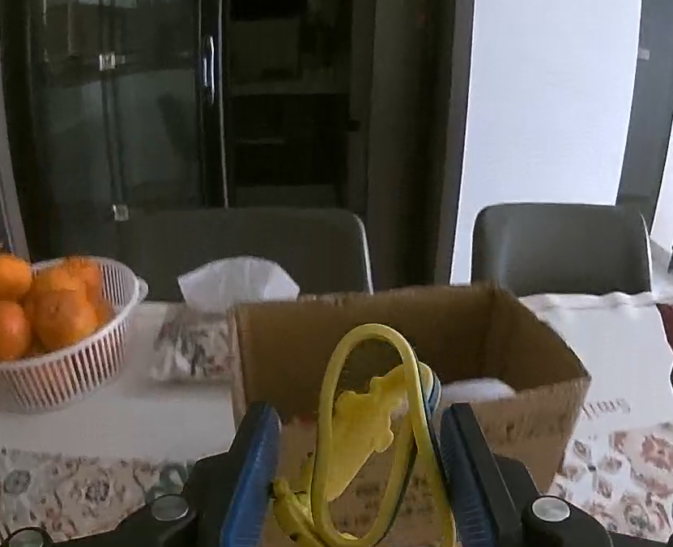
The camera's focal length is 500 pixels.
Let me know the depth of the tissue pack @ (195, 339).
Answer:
20 in
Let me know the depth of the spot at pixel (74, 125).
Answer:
57 in
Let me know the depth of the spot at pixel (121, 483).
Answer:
16 in
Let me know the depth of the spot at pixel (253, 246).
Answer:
27 in
